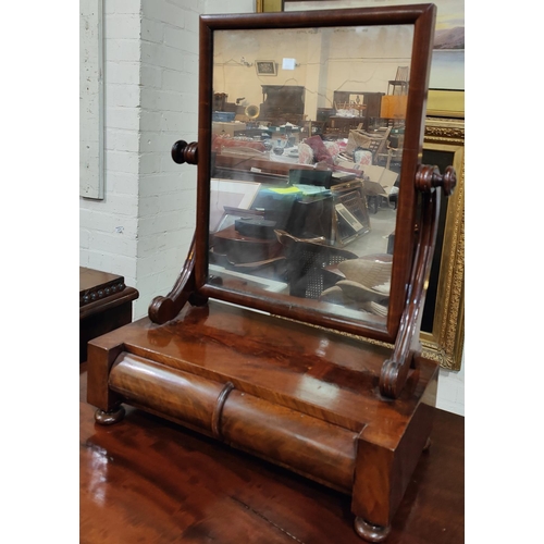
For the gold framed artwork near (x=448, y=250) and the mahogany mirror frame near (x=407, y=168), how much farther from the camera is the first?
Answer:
approx. 0.89m
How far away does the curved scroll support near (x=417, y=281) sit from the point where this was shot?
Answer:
approx. 1.27m
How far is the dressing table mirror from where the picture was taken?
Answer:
approx. 1.36m
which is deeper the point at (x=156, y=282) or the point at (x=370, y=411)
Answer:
the point at (x=156, y=282)
